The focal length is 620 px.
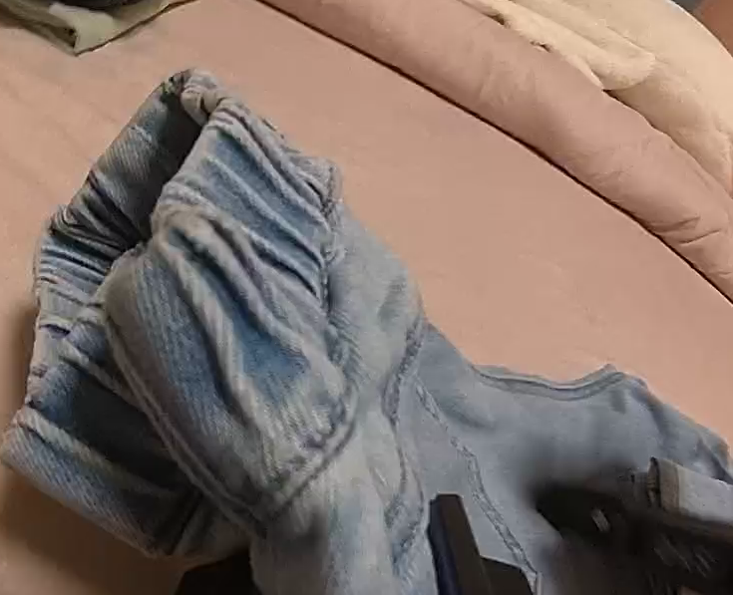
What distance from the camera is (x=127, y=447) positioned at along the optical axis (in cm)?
9.4

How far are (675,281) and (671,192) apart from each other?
99 mm

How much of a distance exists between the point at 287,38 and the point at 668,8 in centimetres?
58.6

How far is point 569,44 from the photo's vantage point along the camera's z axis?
0.627 meters

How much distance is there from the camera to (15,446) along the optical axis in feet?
0.298

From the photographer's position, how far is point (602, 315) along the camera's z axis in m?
0.383

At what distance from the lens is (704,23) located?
118.5cm

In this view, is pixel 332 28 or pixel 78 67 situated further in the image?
pixel 332 28

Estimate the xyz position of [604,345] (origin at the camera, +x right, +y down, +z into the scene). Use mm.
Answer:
(146, 27, 354)

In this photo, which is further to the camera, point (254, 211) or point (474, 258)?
point (474, 258)

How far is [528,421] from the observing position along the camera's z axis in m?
0.213

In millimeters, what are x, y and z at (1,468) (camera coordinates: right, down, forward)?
(-89, 40, 126)

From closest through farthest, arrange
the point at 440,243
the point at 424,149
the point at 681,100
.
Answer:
1. the point at 440,243
2. the point at 424,149
3. the point at 681,100

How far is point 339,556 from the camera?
0.257 feet

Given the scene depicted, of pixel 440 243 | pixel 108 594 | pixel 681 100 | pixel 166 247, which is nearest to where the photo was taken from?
pixel 166 247

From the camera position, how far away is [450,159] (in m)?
0.421

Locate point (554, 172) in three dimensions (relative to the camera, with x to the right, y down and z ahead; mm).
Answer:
(174, -118, 544)

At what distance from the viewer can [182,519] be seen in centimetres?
9.8

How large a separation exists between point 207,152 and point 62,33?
248mm

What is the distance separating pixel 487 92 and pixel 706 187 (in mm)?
303

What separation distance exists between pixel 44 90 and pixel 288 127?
0.136 m

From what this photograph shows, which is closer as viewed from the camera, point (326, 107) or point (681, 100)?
point (326, 107)

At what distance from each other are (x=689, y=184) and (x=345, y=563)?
0.634 metres
